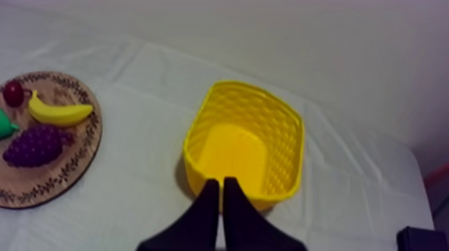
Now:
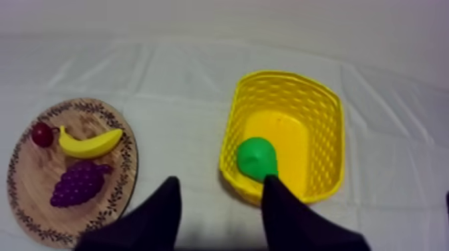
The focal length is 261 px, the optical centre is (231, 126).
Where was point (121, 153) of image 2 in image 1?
[86, 129]
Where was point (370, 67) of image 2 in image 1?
[333, 109]
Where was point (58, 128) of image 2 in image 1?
[31, 91]
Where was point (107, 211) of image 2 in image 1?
[58, 179]
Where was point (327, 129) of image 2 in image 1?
[287, 147]
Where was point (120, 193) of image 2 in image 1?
[75, 165]
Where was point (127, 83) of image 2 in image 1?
[107, 71]
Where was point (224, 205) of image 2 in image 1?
[175, 199]
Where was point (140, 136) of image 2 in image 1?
[107, 119]
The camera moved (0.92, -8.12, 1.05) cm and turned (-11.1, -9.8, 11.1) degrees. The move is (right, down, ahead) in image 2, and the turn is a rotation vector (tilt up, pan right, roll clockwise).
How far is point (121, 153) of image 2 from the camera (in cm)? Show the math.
Same point in image 1: (86, 129)
Lens distortion: too large to triangulate
Estimated depth ≈ 42.5 cm
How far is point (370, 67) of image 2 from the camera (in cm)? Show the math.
Same point in image 1: (333, 109)
Lens distortion: too large to triangulate
Estimated depth ≈ 58.5 cm
